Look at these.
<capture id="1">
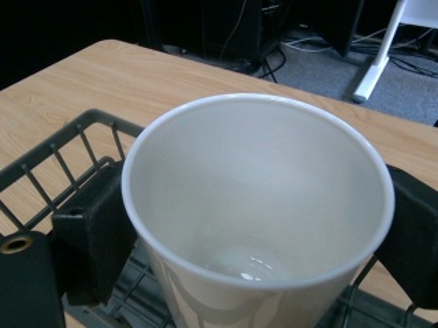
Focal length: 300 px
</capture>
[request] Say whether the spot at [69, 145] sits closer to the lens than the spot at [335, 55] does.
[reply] Yes
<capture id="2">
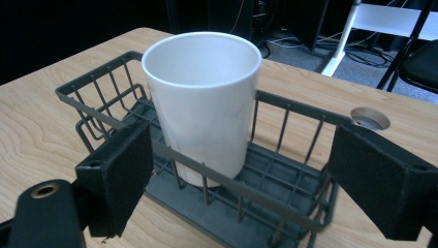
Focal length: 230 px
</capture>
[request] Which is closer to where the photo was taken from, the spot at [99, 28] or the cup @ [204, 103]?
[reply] The cup @ [204, 103]
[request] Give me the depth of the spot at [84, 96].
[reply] 1.2 feet
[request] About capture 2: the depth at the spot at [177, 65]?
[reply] 0.6 feet
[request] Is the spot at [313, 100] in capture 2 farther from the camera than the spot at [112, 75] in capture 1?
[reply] No
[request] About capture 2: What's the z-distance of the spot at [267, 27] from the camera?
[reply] 5.8 feet
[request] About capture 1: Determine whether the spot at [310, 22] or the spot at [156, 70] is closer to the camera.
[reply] The spot at [156, 70]
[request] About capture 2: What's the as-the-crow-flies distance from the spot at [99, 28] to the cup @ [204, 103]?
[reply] 4.1 feet
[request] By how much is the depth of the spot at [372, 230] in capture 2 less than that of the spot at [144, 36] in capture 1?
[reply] 3.8 feet
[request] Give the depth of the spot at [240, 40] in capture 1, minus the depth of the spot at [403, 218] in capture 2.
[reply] 4.4 feet
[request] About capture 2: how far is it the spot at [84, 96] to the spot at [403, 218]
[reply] 1.3 feet
